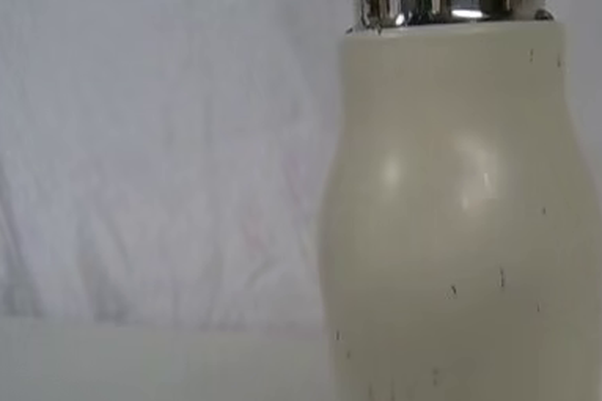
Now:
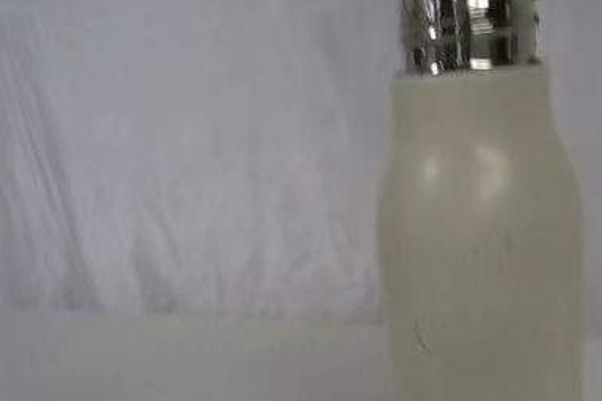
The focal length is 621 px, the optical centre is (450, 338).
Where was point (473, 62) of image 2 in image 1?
[456, 14]
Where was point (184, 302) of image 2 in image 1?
[135, 310]
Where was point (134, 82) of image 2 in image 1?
[80, 64]
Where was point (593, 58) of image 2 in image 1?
[592, 52]
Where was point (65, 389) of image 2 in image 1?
out of view
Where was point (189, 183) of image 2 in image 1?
[141, 178]
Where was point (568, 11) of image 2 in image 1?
out of view
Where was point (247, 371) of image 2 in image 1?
[194, 394]
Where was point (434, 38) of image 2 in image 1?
out of view
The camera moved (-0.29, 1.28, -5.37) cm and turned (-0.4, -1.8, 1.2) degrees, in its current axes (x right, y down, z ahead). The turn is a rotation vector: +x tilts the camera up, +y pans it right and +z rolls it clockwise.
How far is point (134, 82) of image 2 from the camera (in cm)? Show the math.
Match in image 1: (80, 64)
Lens distortion: small
Without the rotation = (80, 64) rotated by (0.4, 1.8, -1.2) degrees = (99, 71)
Disparity in x = 99 - 134 = -35 px
Pixels from centre = 99 - 450 = -351 px
Depth = (focal length * move right - pixels from centre * move ahead) / disparity = (621 * (-0.29) - (-351) * (-5.37)) / (-35) = (-180.09 - 1884.87) / (-35) = -2064.96 / (-35) = 59.0 cm
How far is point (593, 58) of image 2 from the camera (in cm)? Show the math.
Match in image 1: (592, 52)
Lens distortion: small
Without the rotation = (592, 52) rotated by (0.4, 1.8, -1.2) degrees = (607, 41)
Disparity in y = 41 - 58 = -17 px
Pixels from centre = 41 - 338 = -297 px
Depth = (focal length * move down - pixels from centre * move ahead) / disparity = (621 * 1.28 - (-297) * (-5.37)) / (-17) = (794.88 - 1594.89) / (-17) = -800.01 / (-17) = 47.1 cm
